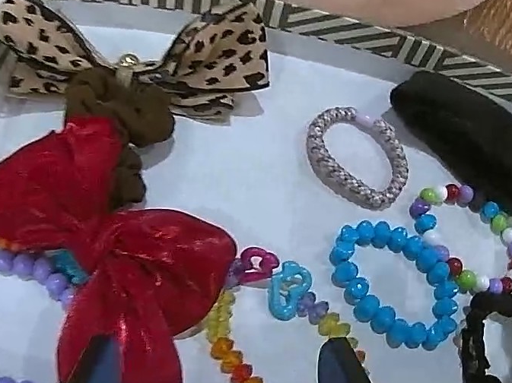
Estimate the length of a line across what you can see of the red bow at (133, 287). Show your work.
True size: about 10.1 cm
Edges: (49, 135), (181, 372)
Apparent size = sqrt((181 - 49)^2 + (372 - 135)^2) = 271 px
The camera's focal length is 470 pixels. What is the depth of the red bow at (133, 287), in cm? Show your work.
Depth = focal length * true size / apparent size = 470 * 10.1 / 271 = 17.5 cm
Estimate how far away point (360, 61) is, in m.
0.264
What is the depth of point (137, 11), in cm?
25.1
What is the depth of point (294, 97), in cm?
25.3
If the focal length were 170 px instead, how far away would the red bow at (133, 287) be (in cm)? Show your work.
Depth = focal length * true size / apparent size = 170 * 10.1 / 271 = 6.3 cm
